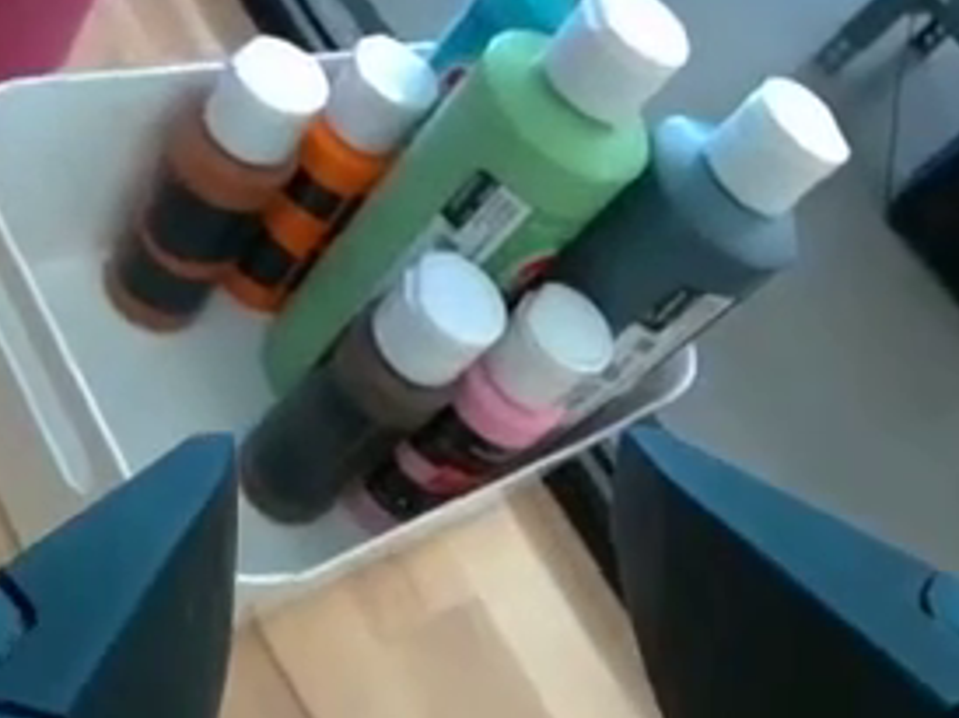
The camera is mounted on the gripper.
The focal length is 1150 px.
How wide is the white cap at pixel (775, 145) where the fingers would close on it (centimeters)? 3.3 cm or so.
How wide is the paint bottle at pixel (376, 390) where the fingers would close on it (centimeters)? 2.8 cm or so.
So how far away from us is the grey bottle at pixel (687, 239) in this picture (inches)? Somewhere near 11.2 in.
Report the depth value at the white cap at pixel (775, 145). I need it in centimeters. Its depth is about 27.3 cm.
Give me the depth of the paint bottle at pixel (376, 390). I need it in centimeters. The depth is 28.8 cm.
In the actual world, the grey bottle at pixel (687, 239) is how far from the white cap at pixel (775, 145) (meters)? Straight line: 0.031 m.
